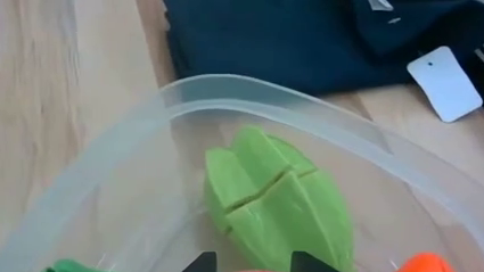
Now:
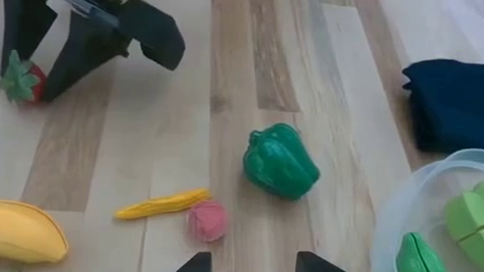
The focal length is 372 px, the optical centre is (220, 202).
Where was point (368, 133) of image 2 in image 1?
[105, 90]
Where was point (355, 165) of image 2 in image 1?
[75, 142]
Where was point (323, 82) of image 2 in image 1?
[45, 26]
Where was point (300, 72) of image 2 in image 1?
[6, 16]
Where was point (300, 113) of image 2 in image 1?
out of view
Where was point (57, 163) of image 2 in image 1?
out of view
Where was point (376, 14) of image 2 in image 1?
out of view
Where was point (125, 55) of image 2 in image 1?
out of view
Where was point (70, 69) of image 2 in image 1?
out of view
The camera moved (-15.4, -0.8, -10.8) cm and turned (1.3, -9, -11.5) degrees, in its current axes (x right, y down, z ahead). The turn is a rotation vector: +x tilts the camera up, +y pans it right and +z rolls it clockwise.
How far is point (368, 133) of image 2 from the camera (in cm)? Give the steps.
Match in image 1: (105, 90)
Lens distortion: small
Without the rotation = (105, 90) rotated by (-1.3, 9, 11.5) degrees = (189, 88)
Shift in x = 189 − 368 = -179 px
Pixels from centre = 189 − 220 = -31 px
Depth = (focal length × move right − pixels from centre × move ahead) / shift = (372 × (-15.4) − (-31) × (-10.8)) / (-179) = (-5728.8 − 334.8) / (-179) = -6063.6 / (-179) = 33.9 cm
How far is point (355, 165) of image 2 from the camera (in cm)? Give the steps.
Match in image 1: (75, 142)
Lens distortion: small
Without the rotation = (75, 142) rotated by (-1.3, 9, 11.5) degrees = (152, 132)
Shift in x = 152 − 355 = -203 px
Pixels from centre = 152 − 220 = -68 px
Depth = (focal length × move right − pixels from centre × move ahead) / shift = (372 × (-15.4) − (-68) × (-10.8)) / (-203) = (-5728.8 − 734.4) / (-203) = -6463.2 / (-203) = 31.8 cm
